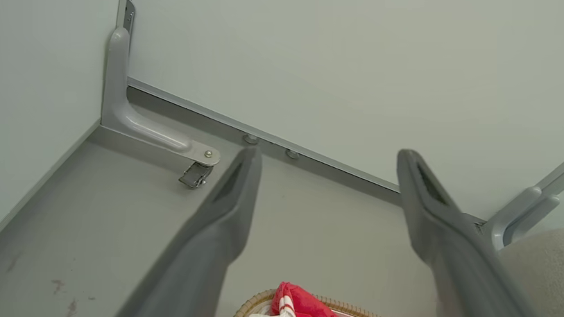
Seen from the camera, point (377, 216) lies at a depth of 33 inches.
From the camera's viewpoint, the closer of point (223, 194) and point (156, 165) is point (223, 194).
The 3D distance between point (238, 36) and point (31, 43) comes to 13 inches.
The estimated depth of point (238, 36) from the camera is 24 inches.
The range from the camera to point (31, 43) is 14 inches.
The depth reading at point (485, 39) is 22 inches.
